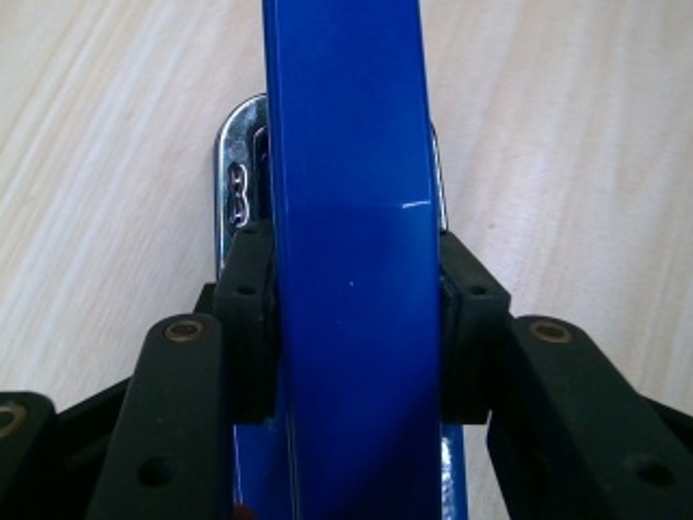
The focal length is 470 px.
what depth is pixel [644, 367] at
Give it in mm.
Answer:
roughly 125 mm
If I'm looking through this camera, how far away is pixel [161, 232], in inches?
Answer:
roughly 4.8 in
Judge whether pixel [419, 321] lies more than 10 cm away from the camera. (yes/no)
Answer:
no
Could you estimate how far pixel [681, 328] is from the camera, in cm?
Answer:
roughly 12.8 cm
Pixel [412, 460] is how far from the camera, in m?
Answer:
roughly 0.077 m
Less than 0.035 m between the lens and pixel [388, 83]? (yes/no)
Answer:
no
